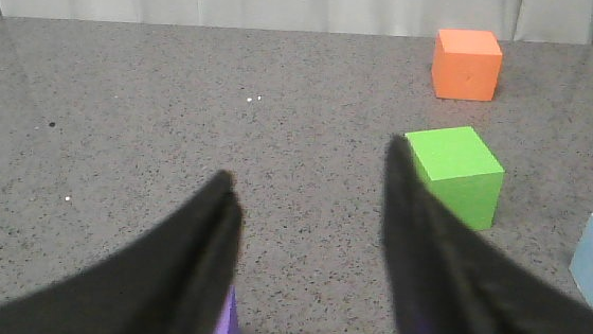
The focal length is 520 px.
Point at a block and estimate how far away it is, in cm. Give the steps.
Location: (456, 168)
Opposite edges: (430, 130), (492, 216)
Size in the image = sqrt((492 - 430)**2 + (216 - 130)**2) = 106 px
True size ~ 8.4 cm
Depth = focal length * true size / size in the image = 520 * 8.4 / 106 = 41.2 cm
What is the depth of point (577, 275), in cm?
38.8
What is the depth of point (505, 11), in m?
0.72
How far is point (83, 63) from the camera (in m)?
0.65
